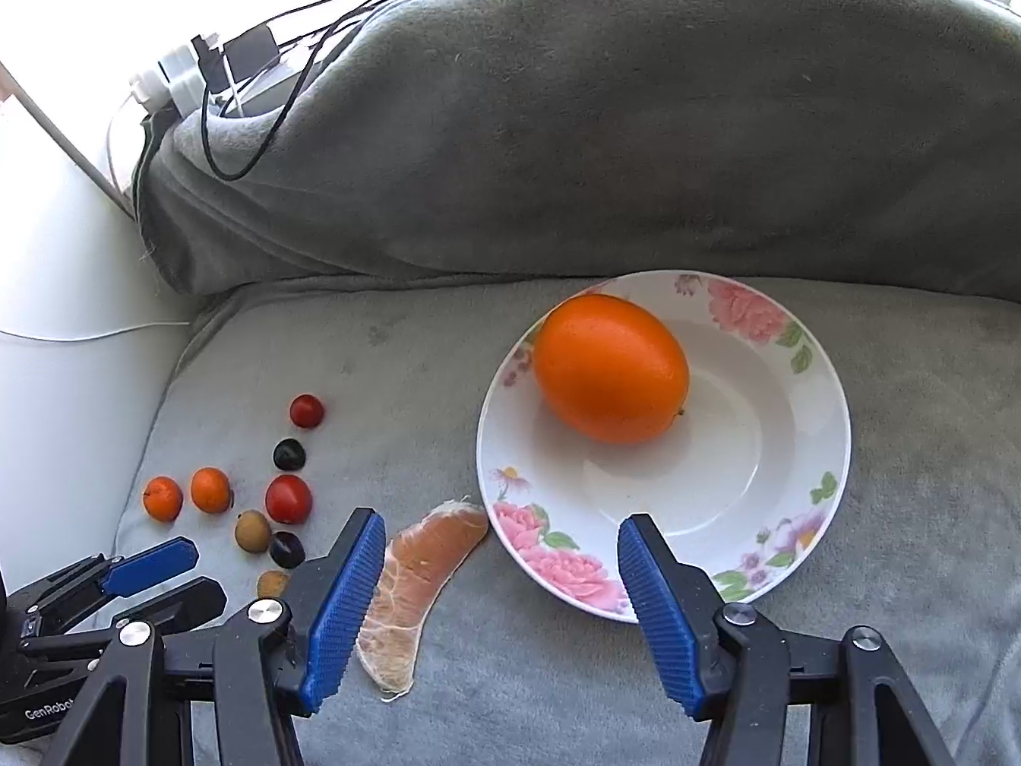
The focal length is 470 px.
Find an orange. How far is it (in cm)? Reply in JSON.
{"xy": [610, 379], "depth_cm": 19.4}
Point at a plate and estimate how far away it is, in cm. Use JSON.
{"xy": [791, 530], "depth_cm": 16.3}
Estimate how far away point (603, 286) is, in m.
0.249
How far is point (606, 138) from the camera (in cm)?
19.8
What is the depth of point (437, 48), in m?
0.168
